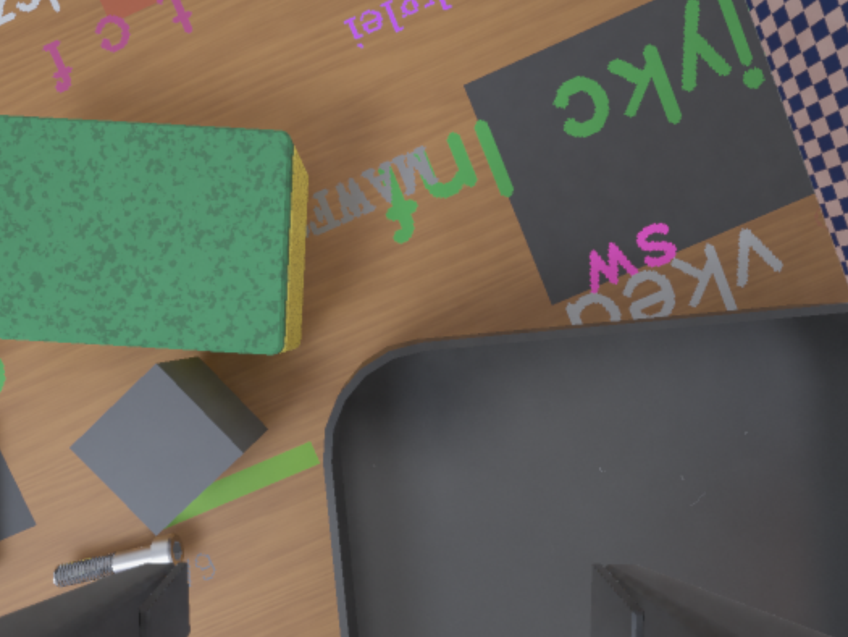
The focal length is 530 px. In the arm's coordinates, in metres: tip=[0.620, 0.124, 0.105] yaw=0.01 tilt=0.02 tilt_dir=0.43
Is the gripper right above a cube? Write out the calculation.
Cube: at (168, 438)
Spot straight below the gripper: (383, 474)
Error right in the image ≈ -0.061 m
Error up in the image ≈ 0.021 m
Image right, in the arm's axes = (cos(yaw), sin(yaw)) = (cos(0.01), sin(0.01)) = (1.000, 0.010)
Image up, in the arm's axes = (-sin(yaw), cos(yaw)) = (-0.010, 1.000)
Move = error right × image right + error up × image up = -0.061 × (1.000, 0.010) + 0.021 × (-0.010, 1.000) = (-0.061, 0.020) m
Target = tip + move = (0.620, 0.124) + (-0.061, 0.020) = (0.559, 0.144) m
Length of the move = √((-0.061)² + 0.020²) = 0.064 m
Lined up (within 0.02 m)? 0.064 ≥ 0.02, so no
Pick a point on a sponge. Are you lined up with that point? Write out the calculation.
Sponge: at (125, 233)
Spot straight below the gripper: (383, 474)
Error right in the image ≈ -0.070 m
Error up in the image ≈ 0.078 m
Image right, in the arm's axes = (cos(yaw), sin(yaw)) = (cos(0.01), sin(0.01)) = (1.000, 0.010)
Image up, in the arm's axes = (-sin(yaw), cos(yaw)) = (-0.010, 1.000)
Move = error right × image right + error up × image up = -0.070 × (1.000, 0.010) + 0.078 × (-0.010, 1.000) = (-0.071, 0.077) m
Target = tip + move = (0.620, 0.124) + (-0.071, 0.077) = (0.549, 0.201) m
Length of the move = √((-0.071)² + 0.077²) = 0.105 m
Lined up (within 0.02 m)? 0.105 ≥ 0.02, so no
